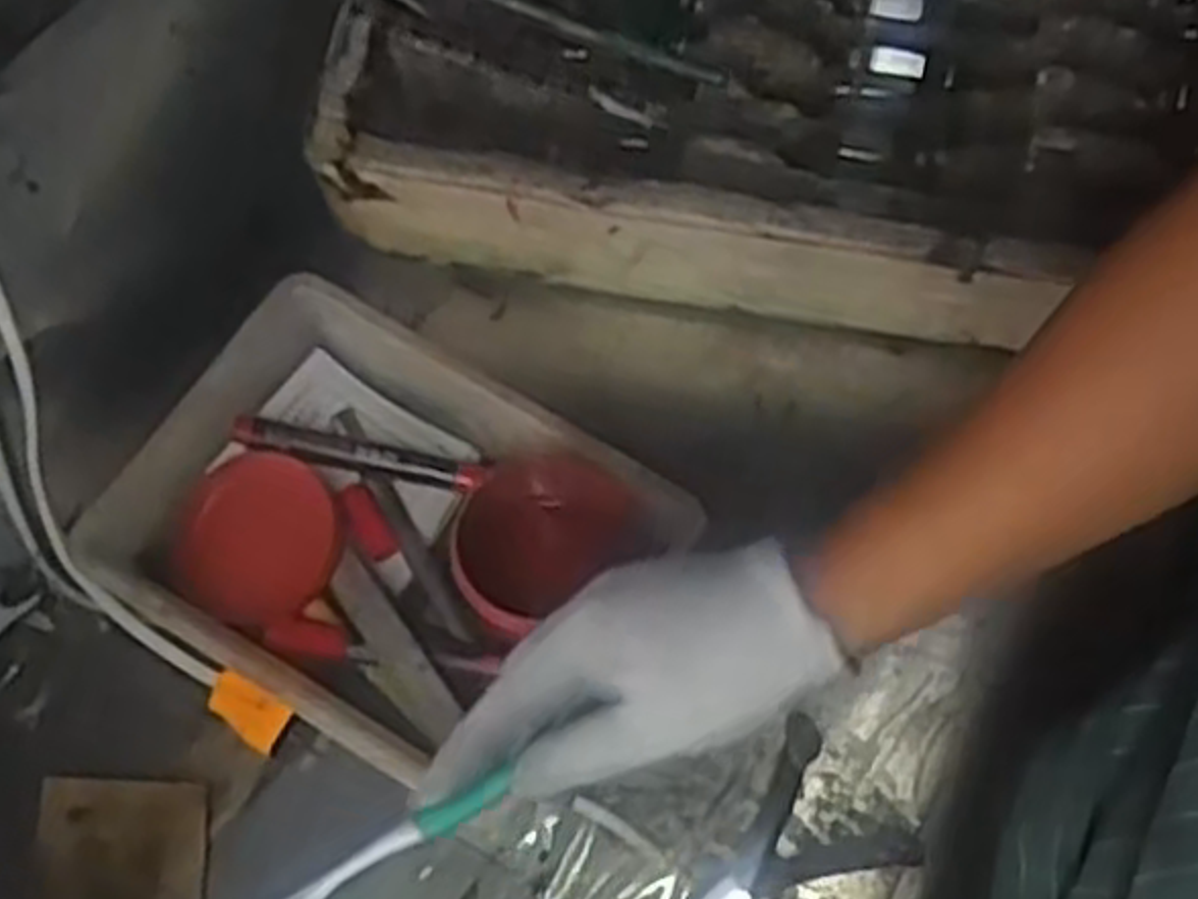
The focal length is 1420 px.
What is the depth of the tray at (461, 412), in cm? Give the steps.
Opposite edges: (276, 282), (681, 546)
Real size ≈ 23.0 cm
Size in pixels = √((681 - 276)² + (546 - 282)²) = 483 px
Distance = focal length × real size / size in pixels = 1420 × 23.0 / 483 = 67.6 cm
